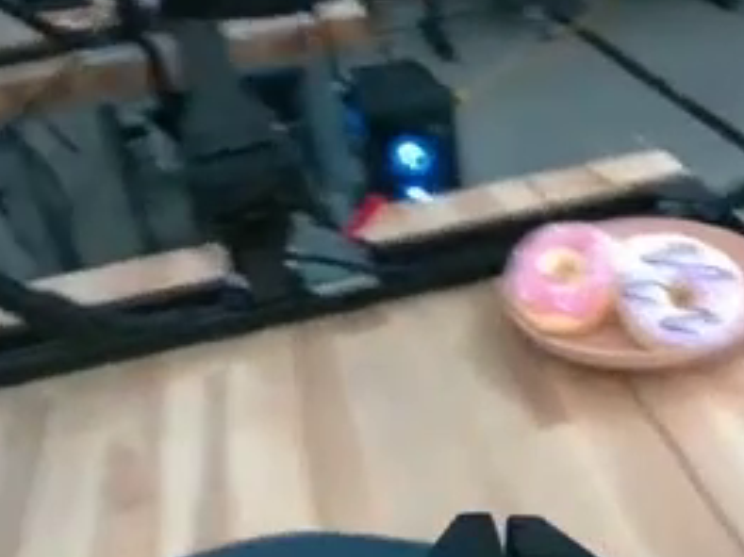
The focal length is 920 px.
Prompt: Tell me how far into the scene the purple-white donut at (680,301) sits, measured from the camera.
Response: 61.2 cm

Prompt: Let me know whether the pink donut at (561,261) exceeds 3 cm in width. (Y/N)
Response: Y

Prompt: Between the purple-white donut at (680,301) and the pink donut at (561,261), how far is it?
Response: 9.3 cm

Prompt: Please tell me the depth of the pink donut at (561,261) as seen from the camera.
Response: 66.0 cm

